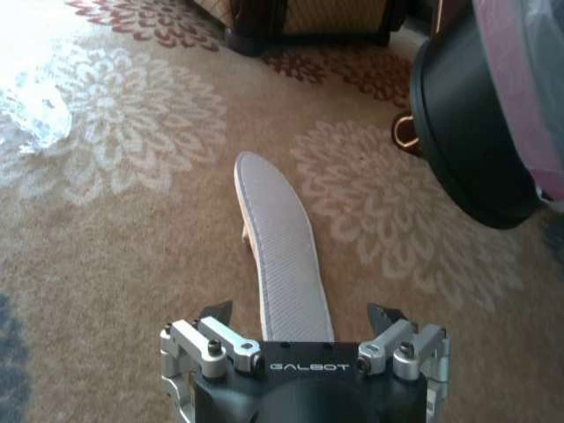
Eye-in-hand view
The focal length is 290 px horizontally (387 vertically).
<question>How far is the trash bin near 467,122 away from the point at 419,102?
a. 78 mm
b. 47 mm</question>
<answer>a.</answer>
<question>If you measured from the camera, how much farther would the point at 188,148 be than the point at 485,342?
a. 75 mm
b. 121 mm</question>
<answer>b.</answer>
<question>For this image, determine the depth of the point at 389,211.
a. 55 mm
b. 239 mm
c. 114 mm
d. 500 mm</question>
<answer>d.</answer>
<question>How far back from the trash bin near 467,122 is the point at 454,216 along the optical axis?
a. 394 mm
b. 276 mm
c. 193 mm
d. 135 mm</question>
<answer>c.</answer>
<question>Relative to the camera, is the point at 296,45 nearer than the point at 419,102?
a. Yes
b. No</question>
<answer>b.</answer>
